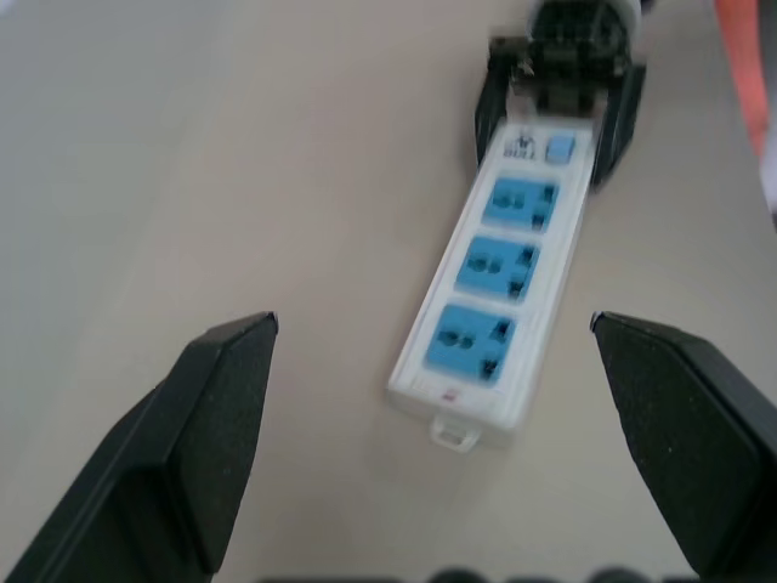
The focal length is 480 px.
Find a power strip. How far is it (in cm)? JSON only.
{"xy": [465, 373], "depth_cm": 21.3}
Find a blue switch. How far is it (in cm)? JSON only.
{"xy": [560, 145], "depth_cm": 26.3}
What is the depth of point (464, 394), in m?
0.21
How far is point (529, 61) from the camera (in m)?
0.28
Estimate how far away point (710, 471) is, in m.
0.07
